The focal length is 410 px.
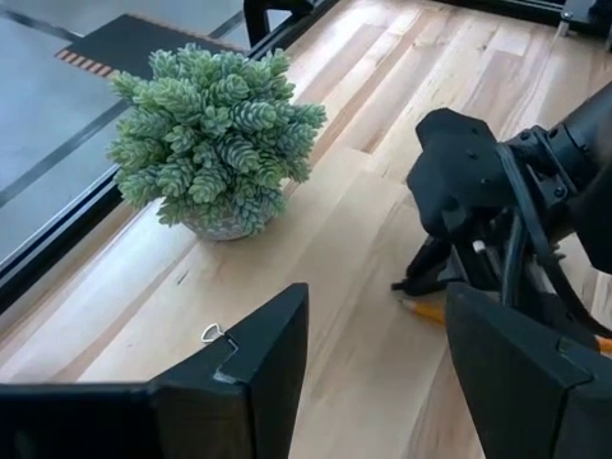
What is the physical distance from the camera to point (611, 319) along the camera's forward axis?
0.285 metres

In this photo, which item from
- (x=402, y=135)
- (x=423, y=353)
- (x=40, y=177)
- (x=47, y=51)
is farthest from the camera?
(x=47, y=51)

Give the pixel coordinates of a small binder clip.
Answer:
(213,334)

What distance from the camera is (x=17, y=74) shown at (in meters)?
2.260

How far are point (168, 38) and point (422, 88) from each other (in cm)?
221.0

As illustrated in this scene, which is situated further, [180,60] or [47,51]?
[47,51]

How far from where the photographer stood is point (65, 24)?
8.288 feet

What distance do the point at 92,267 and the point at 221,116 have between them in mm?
187

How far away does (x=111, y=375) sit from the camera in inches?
12.00

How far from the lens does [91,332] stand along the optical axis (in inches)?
12.89

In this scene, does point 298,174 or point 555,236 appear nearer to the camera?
point 555,236

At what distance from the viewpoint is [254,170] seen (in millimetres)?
278

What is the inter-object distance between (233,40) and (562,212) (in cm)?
235.1

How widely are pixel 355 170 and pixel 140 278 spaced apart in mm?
214

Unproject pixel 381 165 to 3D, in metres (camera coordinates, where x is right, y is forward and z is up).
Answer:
(0.075, 0.403, 0.064)

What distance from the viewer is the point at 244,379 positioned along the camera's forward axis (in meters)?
0.062

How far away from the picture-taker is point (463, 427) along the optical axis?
25.5cm

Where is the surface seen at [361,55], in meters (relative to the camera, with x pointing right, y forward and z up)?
(0.071, 0.522, 0.222)
